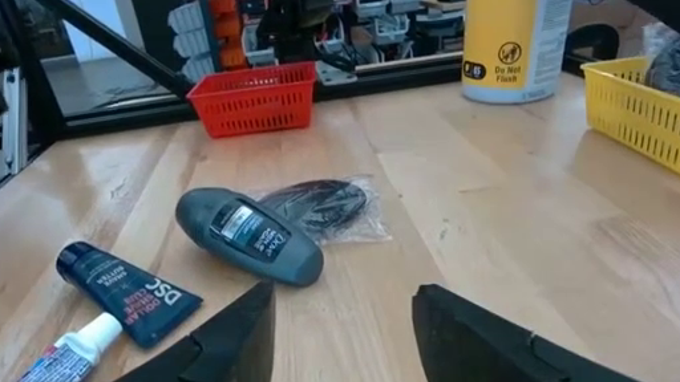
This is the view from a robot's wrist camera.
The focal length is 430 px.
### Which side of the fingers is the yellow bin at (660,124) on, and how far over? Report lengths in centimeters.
26.2 centimetres to the right.

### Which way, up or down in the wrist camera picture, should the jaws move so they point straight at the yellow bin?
The answer is up.

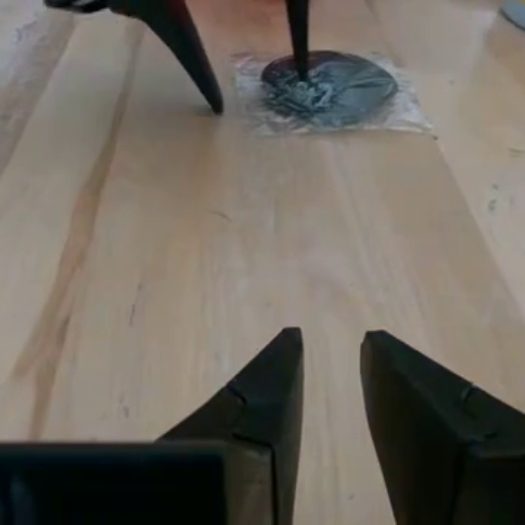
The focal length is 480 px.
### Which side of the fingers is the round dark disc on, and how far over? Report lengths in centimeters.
3.2 centimetres to the right.

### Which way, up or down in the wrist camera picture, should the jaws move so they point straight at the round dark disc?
The answer is up.

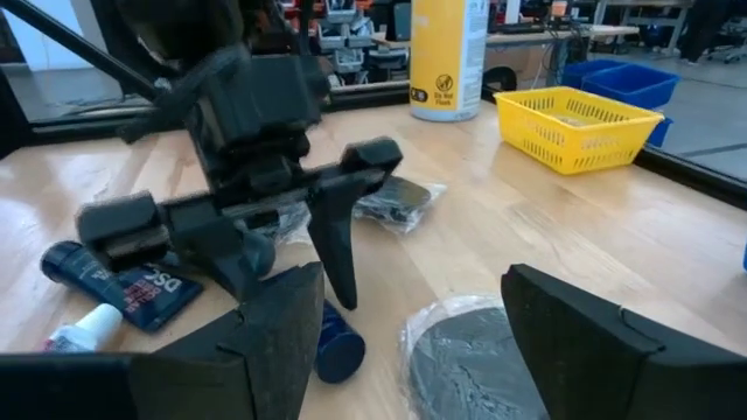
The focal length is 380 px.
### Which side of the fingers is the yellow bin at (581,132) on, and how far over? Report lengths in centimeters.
18.9 centimetres to the right.

